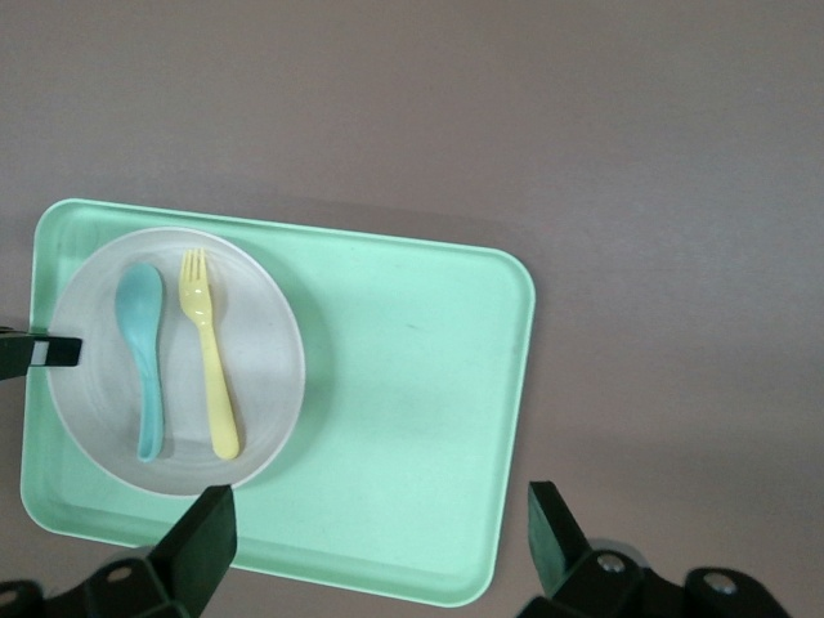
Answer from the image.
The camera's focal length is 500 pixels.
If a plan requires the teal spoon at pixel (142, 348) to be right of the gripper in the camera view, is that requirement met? No.
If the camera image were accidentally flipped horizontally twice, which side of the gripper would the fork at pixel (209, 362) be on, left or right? Left.
